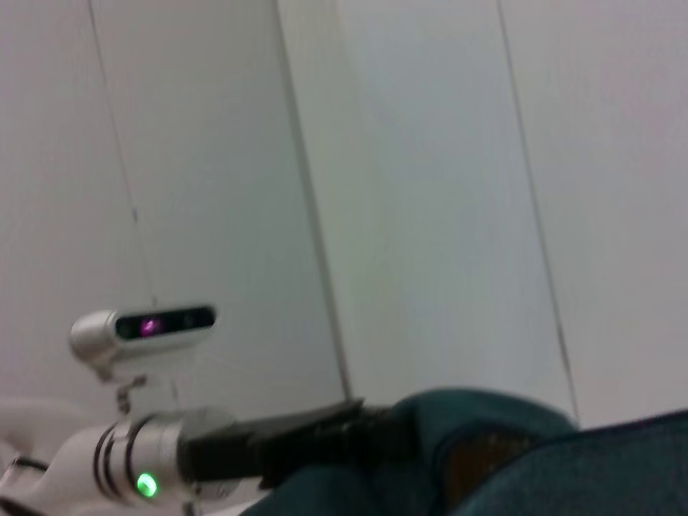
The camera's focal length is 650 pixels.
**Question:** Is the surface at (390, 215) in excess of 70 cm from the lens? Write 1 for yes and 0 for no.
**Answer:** 1

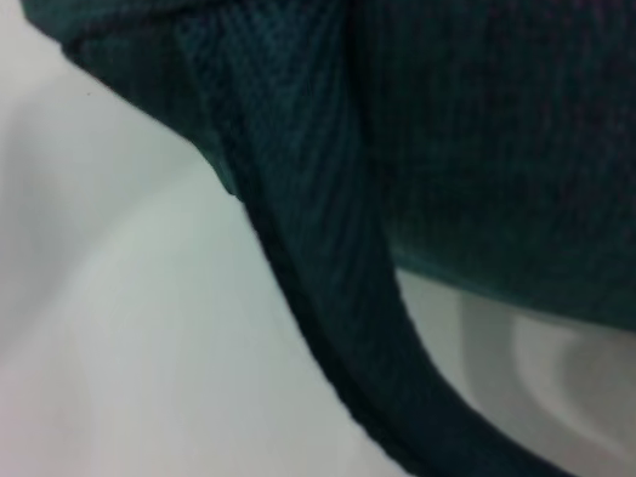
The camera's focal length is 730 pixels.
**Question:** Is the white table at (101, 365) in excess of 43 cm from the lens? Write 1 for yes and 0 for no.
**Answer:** 0

